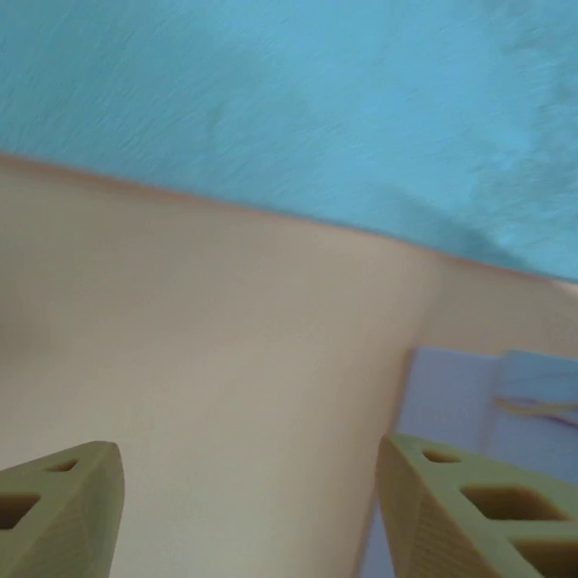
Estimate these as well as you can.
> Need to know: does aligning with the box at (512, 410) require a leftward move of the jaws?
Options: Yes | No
No
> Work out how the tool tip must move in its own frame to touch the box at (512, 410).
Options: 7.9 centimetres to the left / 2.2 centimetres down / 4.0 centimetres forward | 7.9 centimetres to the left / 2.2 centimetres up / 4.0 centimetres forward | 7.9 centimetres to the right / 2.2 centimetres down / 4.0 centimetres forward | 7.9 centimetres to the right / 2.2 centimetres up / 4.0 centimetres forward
7.9 centimetres to the right / 2.2 centimetres down / 4.0 centimetres forward
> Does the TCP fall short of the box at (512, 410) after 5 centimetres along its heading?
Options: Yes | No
No
